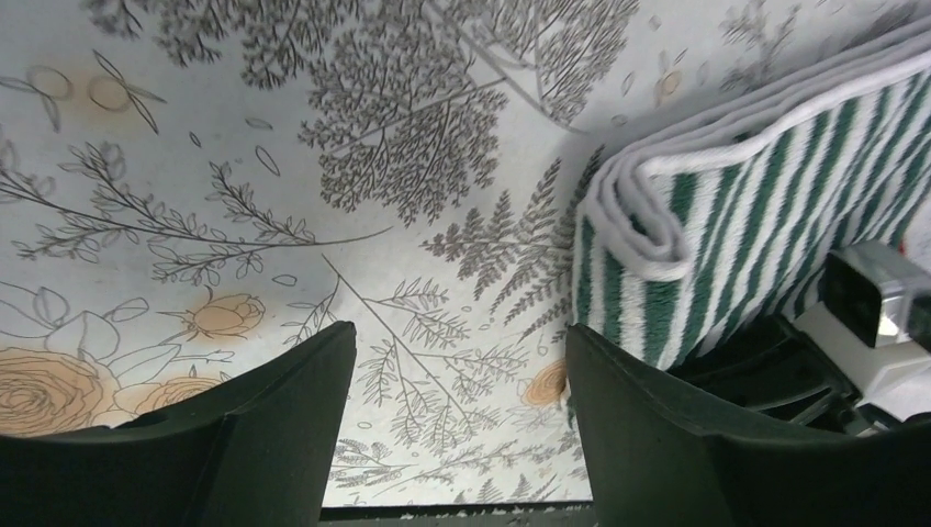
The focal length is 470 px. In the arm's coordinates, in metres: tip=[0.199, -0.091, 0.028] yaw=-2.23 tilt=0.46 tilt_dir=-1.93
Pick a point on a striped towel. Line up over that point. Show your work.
Striped towel: at (786, 176)
Where the gripper would land: (428, 277)
Offset right in the picture: about 0.140 m
Offset up in the picture: about 0.020 m
Picture right, in the arm's axes = (cos(yaw), sin(yaw)) = (cos(-2.23), sin(-2.23)) = (-0.612, -0.790)
Picture up, in the arm's axes = (-sin(yaw), cos(yaw)) = (0.790, -0.612)
Move = offset right * picture right + offset up * picture up = 0.140 * (-0.612, -0.790) + 0.020 * (0.790, -0.612) = (-0.070, -0.123) m
Target = tip + move = (0.199, -0.091) + (-0.070, -0.123) = (0.129, -0.214) m
Distance to move = sqrt((-0.070)^2 + (-0.123)^2) = 0.142 m
Lined up before the move (within 0.02 m)? 0.142 >= 0.02, so no
